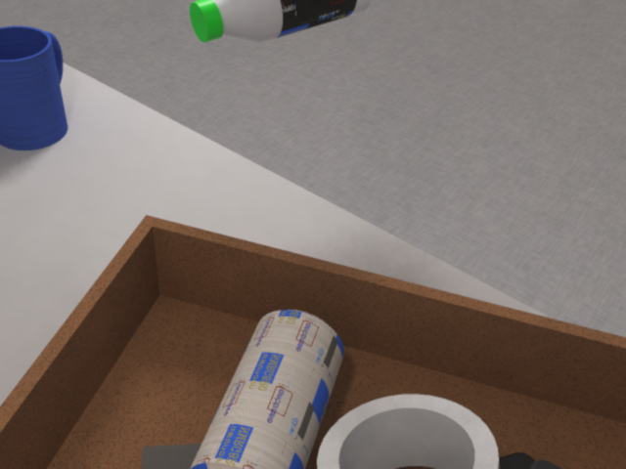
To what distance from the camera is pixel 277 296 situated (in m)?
0.531

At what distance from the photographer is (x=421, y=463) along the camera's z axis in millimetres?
458

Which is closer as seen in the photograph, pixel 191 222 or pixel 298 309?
pixel 298 309

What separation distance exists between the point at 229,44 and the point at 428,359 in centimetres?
197.5

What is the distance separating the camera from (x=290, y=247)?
626 mm

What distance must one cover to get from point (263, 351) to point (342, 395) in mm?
87

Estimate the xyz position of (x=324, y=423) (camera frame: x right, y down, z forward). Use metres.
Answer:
(0.008, 0.129, 0.492)

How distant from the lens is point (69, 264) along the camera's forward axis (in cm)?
59.4

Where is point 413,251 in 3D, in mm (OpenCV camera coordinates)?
(88, 15, 633)

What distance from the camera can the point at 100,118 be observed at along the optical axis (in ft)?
2.481

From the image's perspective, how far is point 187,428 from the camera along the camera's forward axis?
0.482 metres

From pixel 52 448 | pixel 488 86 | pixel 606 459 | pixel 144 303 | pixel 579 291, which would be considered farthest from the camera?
pixel 488 86

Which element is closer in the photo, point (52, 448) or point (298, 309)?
point (52, 448)

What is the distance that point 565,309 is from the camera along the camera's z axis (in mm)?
1540

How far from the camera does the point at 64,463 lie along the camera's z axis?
0.457 meters

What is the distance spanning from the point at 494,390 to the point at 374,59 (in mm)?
1928

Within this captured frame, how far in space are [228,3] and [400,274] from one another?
0.258m
